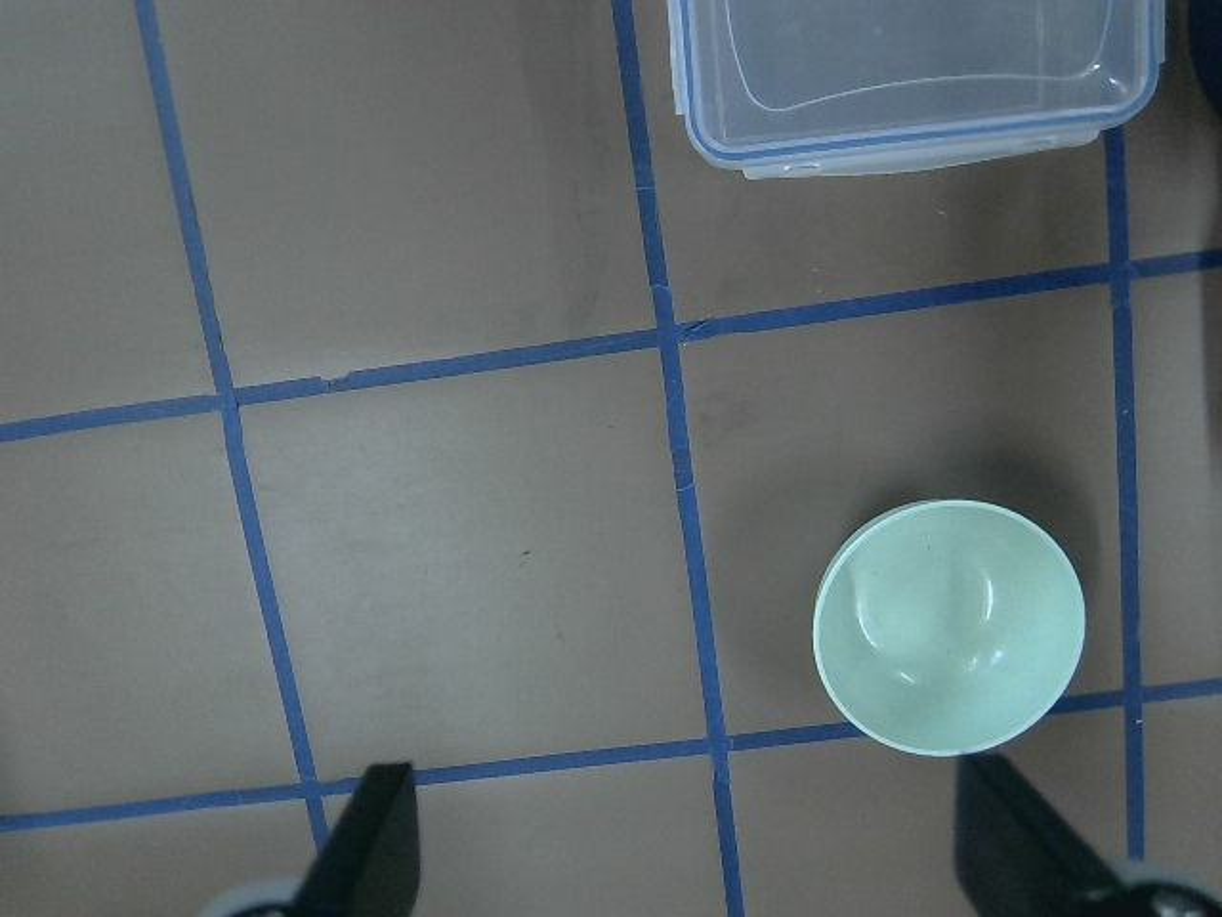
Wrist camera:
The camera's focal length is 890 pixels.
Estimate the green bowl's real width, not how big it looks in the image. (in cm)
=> 13.2 cm
